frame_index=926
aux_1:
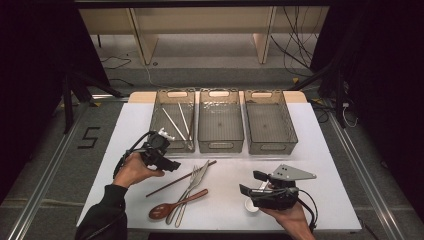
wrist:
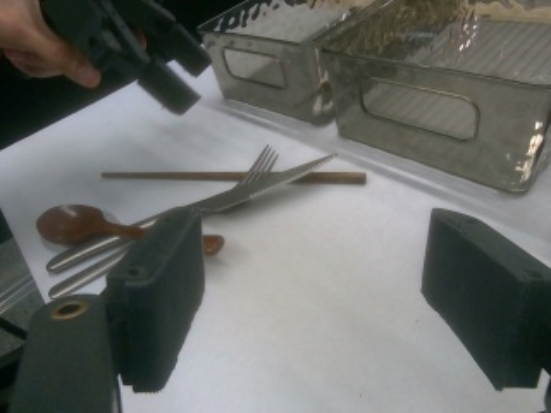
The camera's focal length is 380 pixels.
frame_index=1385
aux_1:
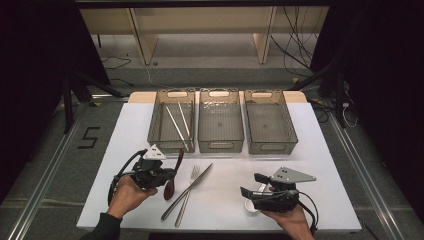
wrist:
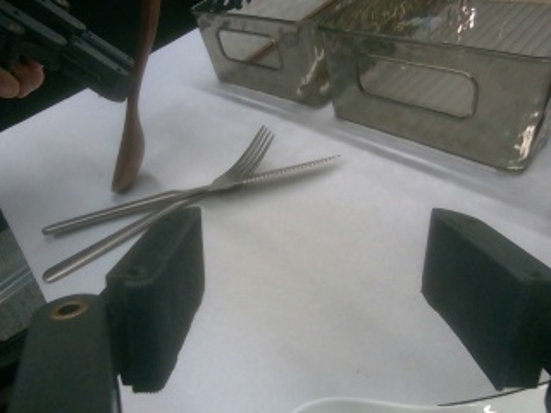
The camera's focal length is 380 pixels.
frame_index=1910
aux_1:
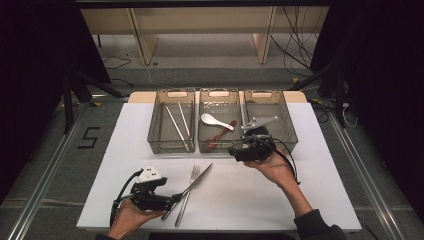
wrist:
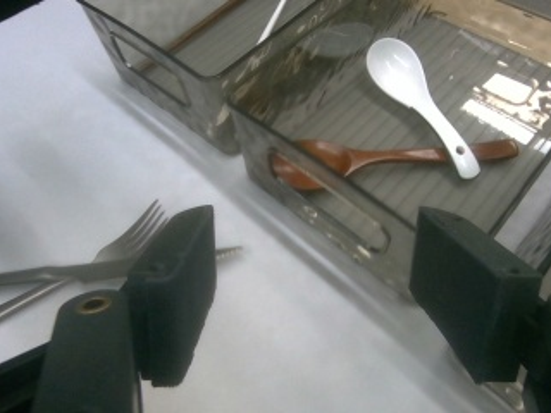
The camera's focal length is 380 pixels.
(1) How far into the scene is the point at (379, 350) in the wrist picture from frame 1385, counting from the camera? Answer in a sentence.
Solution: It's roughly 17.7 cm from the lens.
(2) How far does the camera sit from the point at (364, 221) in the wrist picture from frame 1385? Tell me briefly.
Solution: Maybe 23.3 cm.
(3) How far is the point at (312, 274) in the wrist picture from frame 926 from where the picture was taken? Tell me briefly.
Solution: Maybe 22.8 cm.
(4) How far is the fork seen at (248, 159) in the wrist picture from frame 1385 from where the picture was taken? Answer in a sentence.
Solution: I'd estimate 29.2 cm.
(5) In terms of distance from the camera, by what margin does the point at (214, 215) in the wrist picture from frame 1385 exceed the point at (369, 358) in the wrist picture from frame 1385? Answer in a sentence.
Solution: The gap is 9.3 cm.
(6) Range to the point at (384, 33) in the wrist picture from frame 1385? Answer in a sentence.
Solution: The point at (384, 33) in the wrist picture from frame 1385 sits about 32.8 cm away.
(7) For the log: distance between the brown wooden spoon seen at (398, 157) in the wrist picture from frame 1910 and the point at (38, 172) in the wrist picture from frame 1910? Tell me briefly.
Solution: Approximately 27.2 cm.
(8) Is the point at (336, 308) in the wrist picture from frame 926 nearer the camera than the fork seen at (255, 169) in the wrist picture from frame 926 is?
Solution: yes
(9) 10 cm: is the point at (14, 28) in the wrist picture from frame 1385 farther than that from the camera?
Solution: yes
